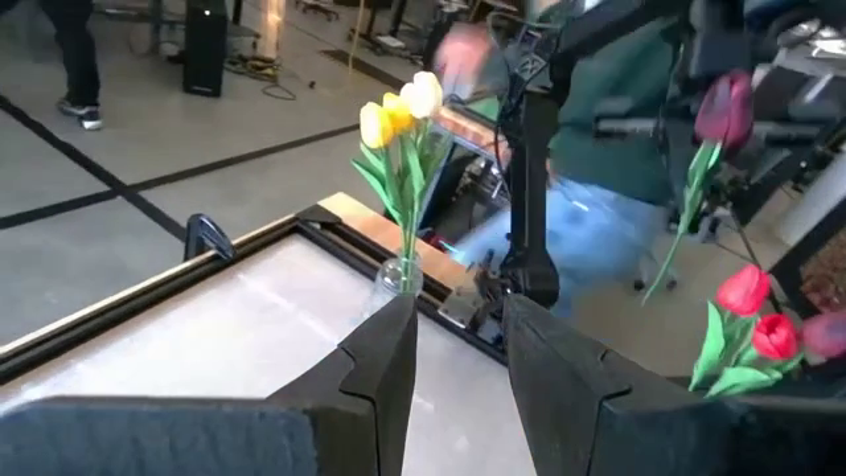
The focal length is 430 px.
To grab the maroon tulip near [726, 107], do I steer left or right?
right
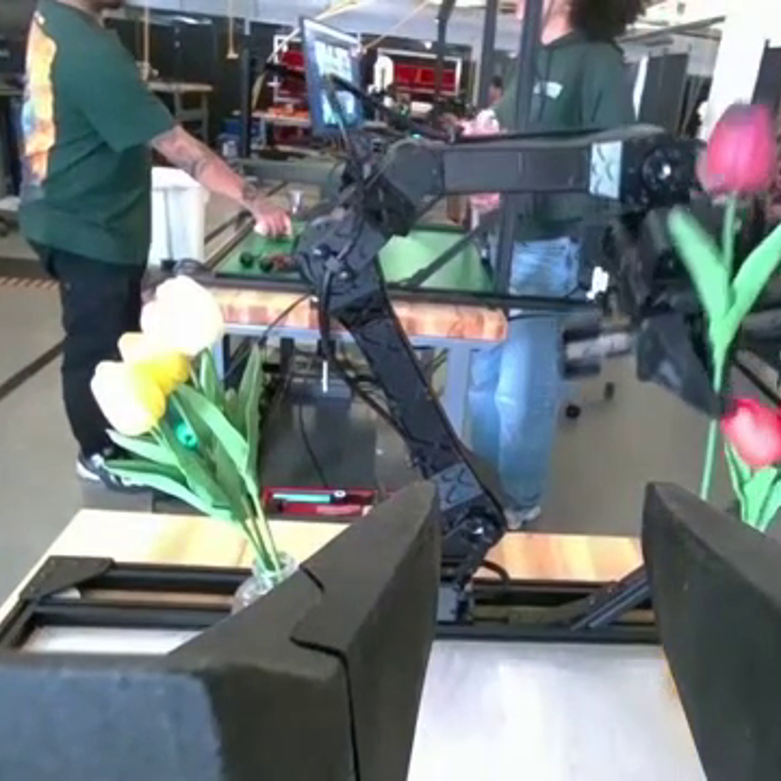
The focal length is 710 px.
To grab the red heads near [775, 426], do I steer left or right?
right
